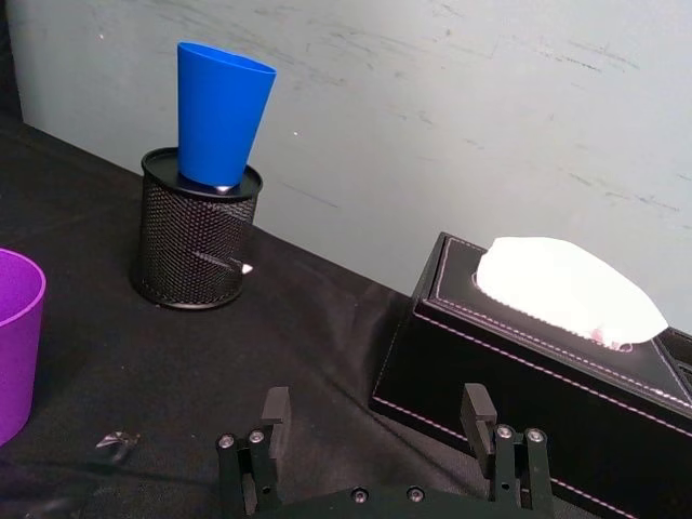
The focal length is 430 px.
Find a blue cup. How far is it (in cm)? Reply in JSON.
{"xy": [221, 112], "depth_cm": 26.2}
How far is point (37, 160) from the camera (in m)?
0.445
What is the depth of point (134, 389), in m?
0.246
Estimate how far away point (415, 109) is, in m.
0.613
